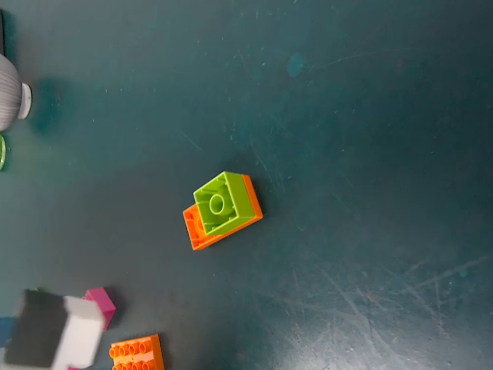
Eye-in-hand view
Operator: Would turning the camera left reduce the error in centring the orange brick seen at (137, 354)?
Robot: Yes.
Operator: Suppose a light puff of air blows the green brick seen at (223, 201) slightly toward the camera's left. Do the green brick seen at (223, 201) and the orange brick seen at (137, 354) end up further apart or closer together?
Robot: Closer together.
